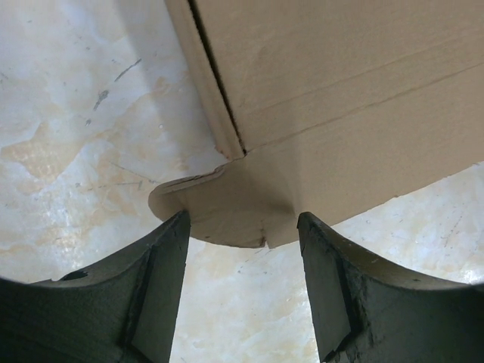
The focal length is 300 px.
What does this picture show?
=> Two dark gripper fingers are positioned around the flap of a brown cardboard box lying on a pale, stained surface.
What is the fingertip distance to the box at pixel <340, 99> in cm?
=> 7.2
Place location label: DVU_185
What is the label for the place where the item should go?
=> The item should go to DVU_185.
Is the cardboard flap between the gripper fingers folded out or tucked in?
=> Folded out
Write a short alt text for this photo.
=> Black gripper fingers reaching for a flap of brown cardboard on a whitish surface.
